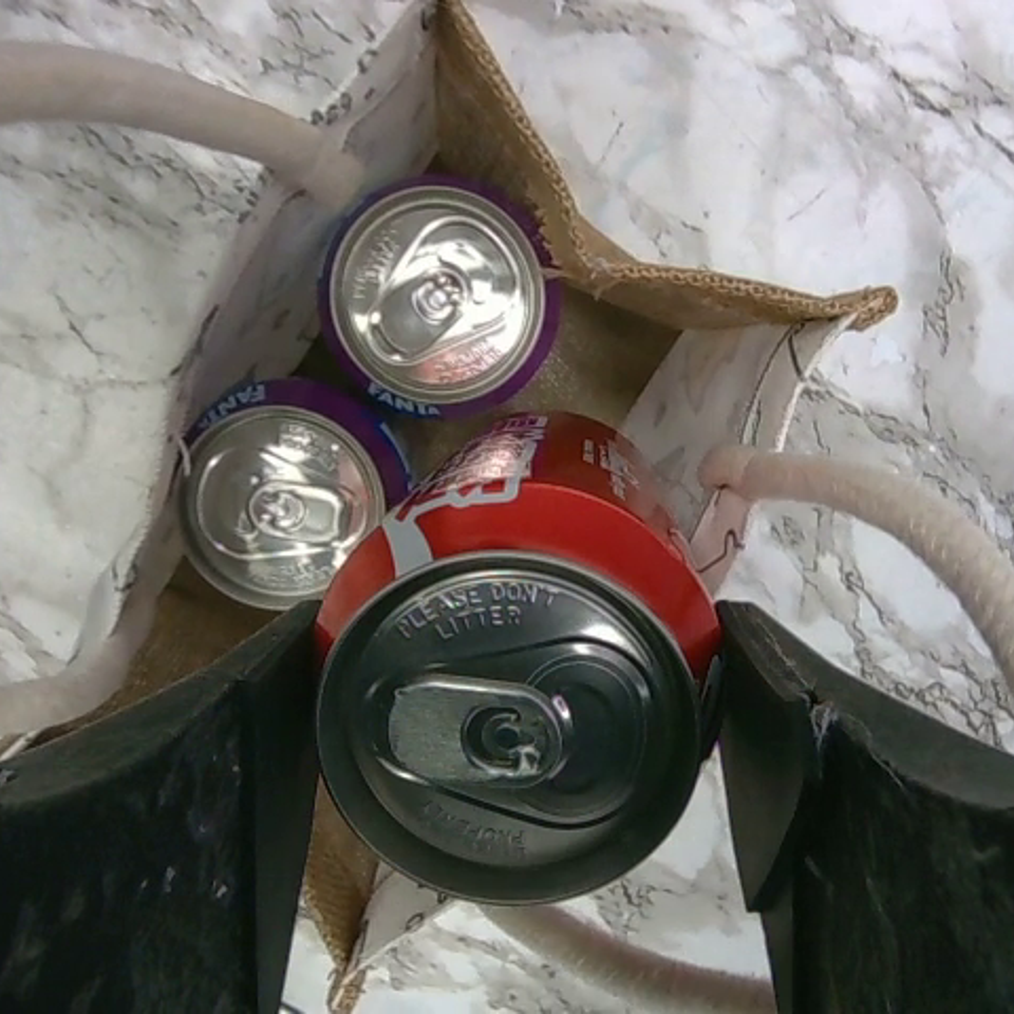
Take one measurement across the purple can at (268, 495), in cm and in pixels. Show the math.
Physical size ≈ 6.0 cm
Edge pixels: (202, 576), (349, 399)
Size in the image = √((349 - 202)² + (576 - 399)²) = 230 px
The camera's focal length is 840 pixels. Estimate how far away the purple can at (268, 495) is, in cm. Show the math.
Distance = focal length × physical size / size in the image = 840 × 6.0 / 230 = 21.9 cm
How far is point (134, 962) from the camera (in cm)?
7.2
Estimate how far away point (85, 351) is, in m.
0.31
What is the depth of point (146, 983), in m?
0.07
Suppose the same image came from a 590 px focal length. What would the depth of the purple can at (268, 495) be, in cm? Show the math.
Distance = focal length × physical size / size in the image = 590 × 6.0 / 230 = 15.4 cm
